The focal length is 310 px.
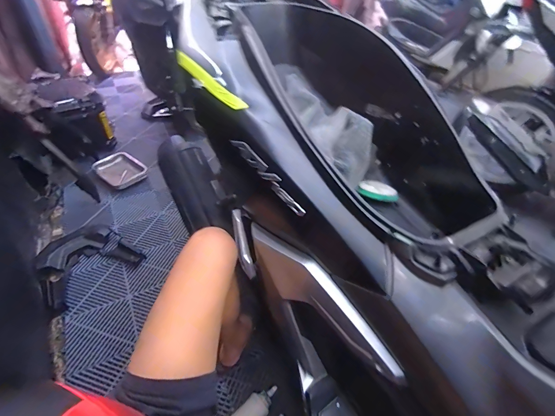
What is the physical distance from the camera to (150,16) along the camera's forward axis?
1.422m

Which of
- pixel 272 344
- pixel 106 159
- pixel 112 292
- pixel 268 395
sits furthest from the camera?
pixel 106 159

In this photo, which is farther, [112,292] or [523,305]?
[112,292]

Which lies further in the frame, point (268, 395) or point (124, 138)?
point (124, 138)

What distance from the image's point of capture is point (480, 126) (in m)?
1.304

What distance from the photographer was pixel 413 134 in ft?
2.093

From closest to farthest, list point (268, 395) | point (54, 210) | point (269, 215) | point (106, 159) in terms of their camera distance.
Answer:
point (269, 215)
point (268, 395)
point (54, 210)
point (106, 159)

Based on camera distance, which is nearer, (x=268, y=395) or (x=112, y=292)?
(x=268, y=395)

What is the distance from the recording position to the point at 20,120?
1.290m

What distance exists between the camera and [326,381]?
1.918ft

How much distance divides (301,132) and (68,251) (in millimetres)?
1210

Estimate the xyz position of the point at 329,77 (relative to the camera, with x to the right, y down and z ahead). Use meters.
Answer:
(0.151, -0.374, 0.885)

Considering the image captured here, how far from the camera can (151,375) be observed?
477mm

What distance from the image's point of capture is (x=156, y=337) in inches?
19.69

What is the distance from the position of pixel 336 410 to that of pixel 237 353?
0.404m

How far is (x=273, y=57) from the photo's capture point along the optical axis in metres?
0.824

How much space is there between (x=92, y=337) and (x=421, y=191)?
1.081 m

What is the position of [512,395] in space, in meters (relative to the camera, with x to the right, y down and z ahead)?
(0.268, 0.215, 0.352)

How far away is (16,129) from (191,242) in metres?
1.257

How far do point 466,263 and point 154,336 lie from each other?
477 mm

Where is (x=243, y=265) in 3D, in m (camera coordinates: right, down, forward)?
(-0.066, 0.112, 0.604)

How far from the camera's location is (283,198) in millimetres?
472

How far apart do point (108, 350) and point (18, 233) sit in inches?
23.01
